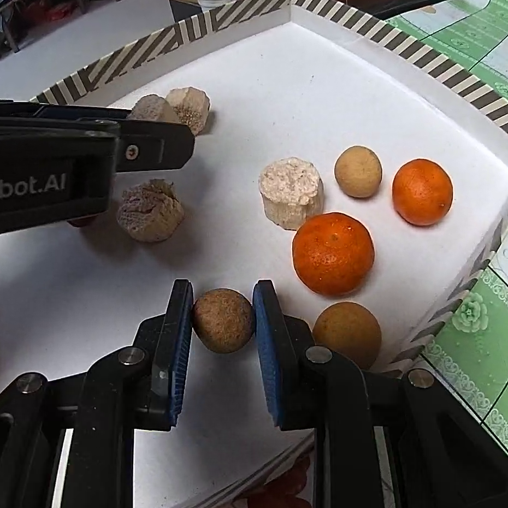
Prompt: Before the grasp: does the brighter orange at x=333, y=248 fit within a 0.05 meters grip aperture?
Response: yes

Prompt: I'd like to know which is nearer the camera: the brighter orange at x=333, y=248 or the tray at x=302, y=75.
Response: brighter orange

